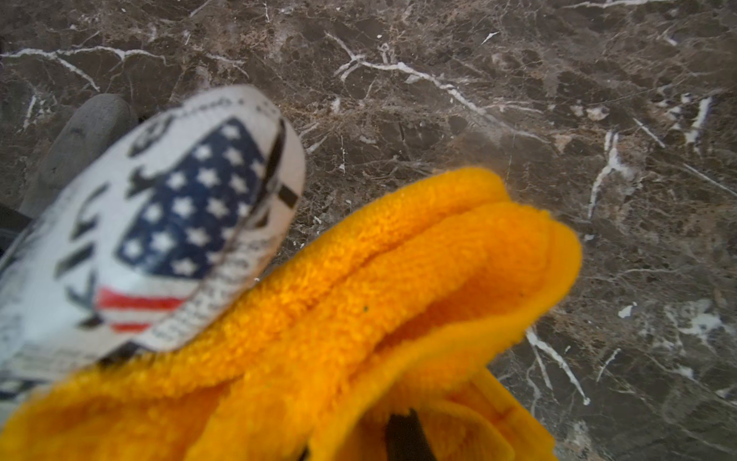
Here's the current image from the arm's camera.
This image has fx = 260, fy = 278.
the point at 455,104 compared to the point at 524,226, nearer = The point at 524,226.
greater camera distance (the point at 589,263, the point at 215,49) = The point at 215,49.
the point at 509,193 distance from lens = 8 in.
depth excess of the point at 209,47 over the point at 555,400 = 4 in.
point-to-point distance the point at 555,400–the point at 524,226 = 8 in.
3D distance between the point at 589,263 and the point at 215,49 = 16 in.
